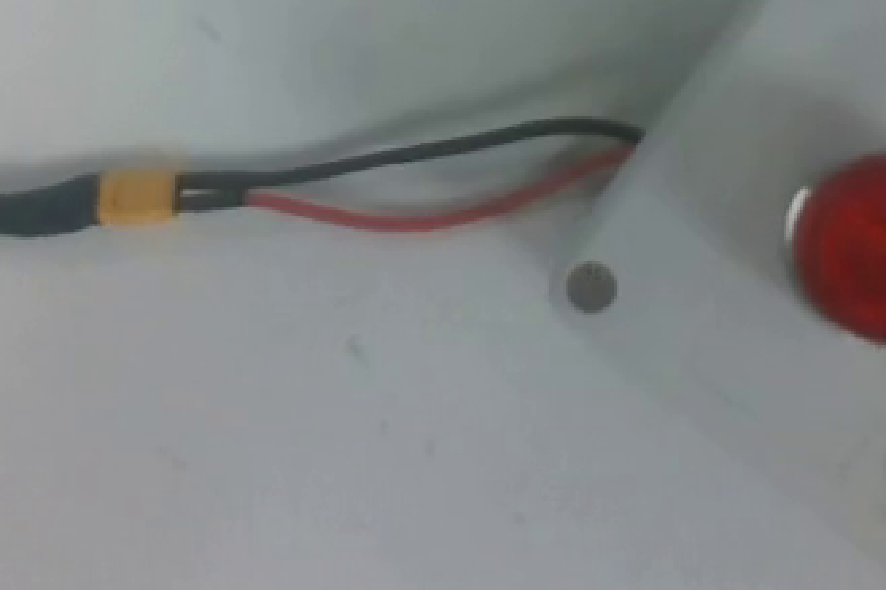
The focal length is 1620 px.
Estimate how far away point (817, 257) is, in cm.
22.2
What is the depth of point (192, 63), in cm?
32.2
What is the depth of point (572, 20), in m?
0.308
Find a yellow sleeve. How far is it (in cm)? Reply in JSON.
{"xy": [135, 198], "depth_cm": 31.6}
